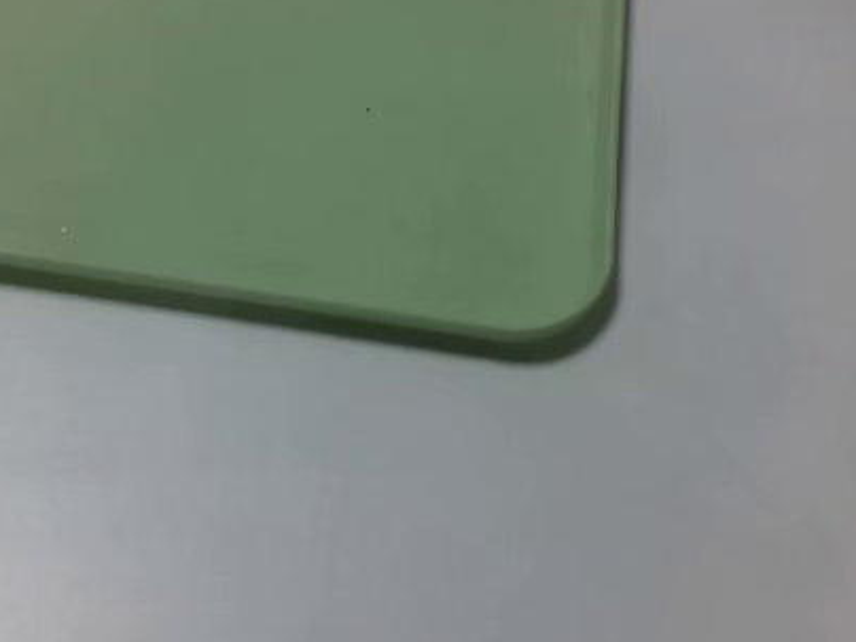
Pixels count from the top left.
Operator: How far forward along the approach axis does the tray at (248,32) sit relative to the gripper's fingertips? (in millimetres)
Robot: Approx. 340mm.
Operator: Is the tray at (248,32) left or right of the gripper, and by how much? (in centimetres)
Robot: From here, 4.0cm left.
